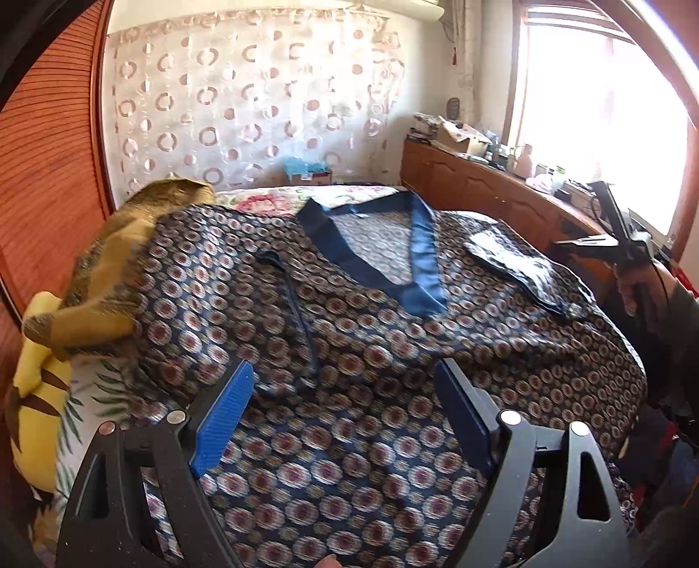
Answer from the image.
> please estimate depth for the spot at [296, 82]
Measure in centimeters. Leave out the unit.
145.2
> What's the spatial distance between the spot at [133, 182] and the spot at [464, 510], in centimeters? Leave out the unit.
231.8
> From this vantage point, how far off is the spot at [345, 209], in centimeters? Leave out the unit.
41.1
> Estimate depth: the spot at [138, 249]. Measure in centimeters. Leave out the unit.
19.9
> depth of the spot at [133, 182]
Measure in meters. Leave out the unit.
1.448
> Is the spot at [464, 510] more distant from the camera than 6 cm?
yes
